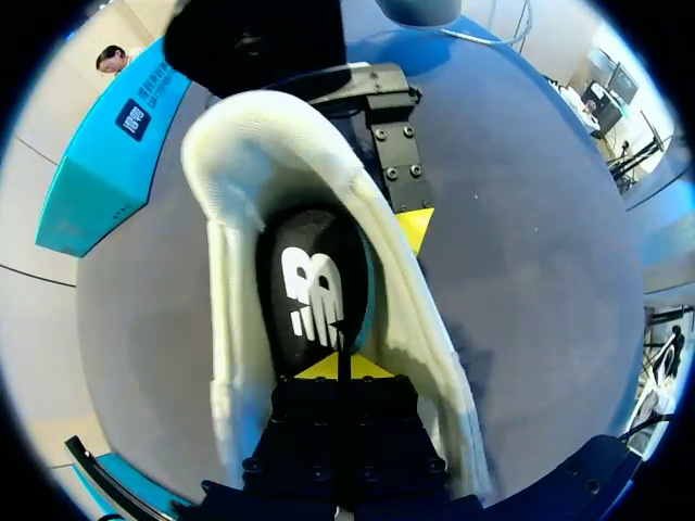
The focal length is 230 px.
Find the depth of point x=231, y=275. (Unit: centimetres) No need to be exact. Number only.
8
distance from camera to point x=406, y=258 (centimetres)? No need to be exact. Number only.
7
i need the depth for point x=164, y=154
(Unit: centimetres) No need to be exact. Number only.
21
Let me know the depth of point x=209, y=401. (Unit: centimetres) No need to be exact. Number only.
15
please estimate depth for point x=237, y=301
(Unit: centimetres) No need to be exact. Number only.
8
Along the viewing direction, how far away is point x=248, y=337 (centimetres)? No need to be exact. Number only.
8
